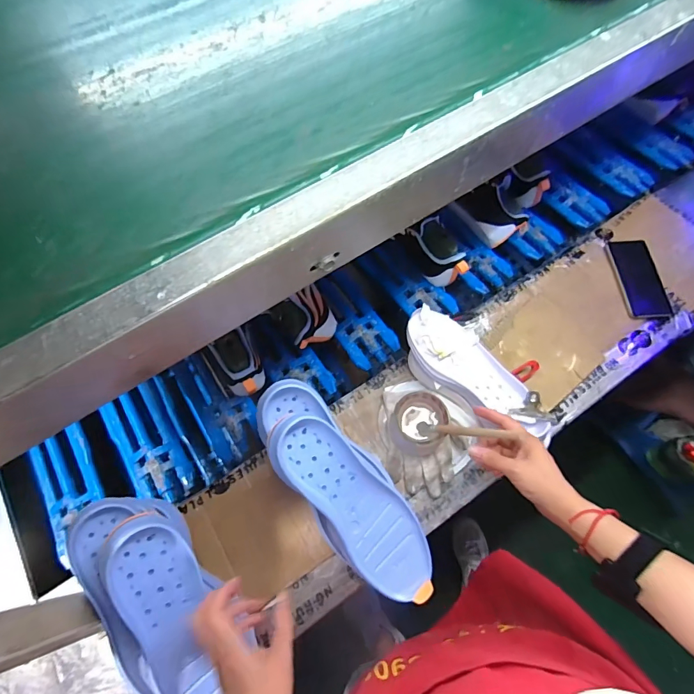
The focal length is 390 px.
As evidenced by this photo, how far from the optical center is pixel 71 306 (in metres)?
0.299

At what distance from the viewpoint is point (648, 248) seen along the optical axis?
2.453 feet

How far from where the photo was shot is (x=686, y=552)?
1.221 metres

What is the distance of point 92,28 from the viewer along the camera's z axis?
45.6cm

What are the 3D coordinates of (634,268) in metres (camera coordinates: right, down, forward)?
(0.531, -0.145, 0.727)

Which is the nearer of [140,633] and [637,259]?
[140,633]

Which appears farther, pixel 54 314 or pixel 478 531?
pixel 478 531

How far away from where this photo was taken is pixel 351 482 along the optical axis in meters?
0.500

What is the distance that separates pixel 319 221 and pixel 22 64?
39.8cm

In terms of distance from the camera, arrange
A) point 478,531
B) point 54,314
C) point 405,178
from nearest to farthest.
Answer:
point 54,314
point 405,178
point 478,531

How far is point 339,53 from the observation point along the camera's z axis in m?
0.421

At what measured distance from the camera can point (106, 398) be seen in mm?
338

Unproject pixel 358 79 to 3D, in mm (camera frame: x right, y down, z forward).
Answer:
(11, -270, 398)

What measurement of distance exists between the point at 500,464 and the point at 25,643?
0.500m

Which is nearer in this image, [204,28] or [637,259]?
[204,28]

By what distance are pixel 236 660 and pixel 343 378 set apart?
1.942ft

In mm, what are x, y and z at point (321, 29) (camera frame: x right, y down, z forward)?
(-29, -357, 443)

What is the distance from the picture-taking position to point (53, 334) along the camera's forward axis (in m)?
0.288

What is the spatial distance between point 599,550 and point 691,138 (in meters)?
1.065

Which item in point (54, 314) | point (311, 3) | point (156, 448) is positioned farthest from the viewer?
point (156, 448)

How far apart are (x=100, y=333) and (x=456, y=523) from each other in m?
1.278

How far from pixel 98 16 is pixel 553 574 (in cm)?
148.2

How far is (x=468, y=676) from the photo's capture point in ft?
1.242
